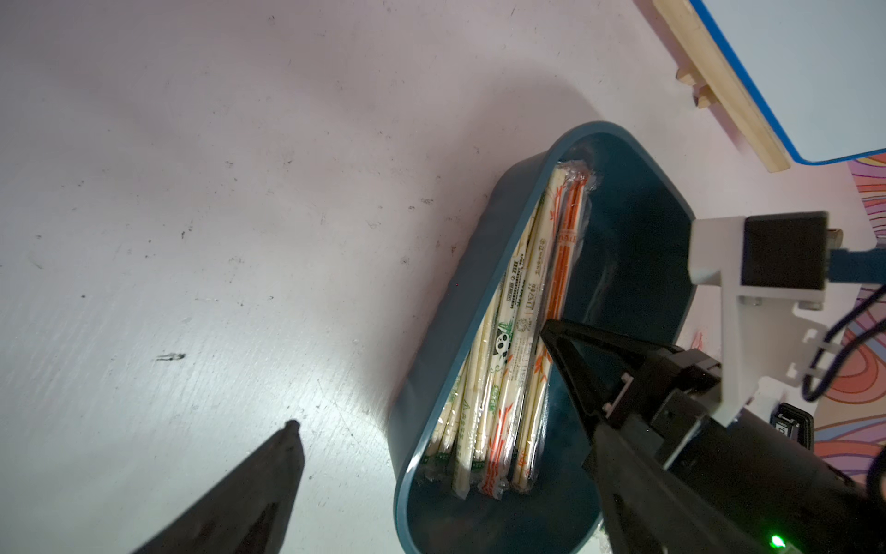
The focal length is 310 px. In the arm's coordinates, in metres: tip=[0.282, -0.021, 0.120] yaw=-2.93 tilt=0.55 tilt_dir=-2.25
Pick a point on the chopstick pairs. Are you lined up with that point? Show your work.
Chopstick pairs: pixel (507, 335)
Going straight down, the gripper lands at: (369, 339)
Gap right in the image ~ 0.098 m
Gap up in the image ~ -0.010 m
Image right, in the arm's axes = (cos(yaw), sin(yaw)) = (cos(-2.93), sin(-2.93)) = (-0.978, -0.210)
Image up, in the arm's axes = (-sin(yaw), cos(yaw)) = (0.210, -0.978)
Move = gap right * image right + gap up * image up = 0.098 * (-0.978, -0.210) + (-0.010) * (0.210, -0.978) = (-0.098, -0.011) m
Target = tip + move = (0.282, -0.021) + (-0.098, -0.011) = (0.184, -0.032) m
Distance to move = sqrt((-0.098)**2 + (-0.011)**2) = 0.099 m
Lined up (within 0.02 m)? 0.099 >= 0.02, so no
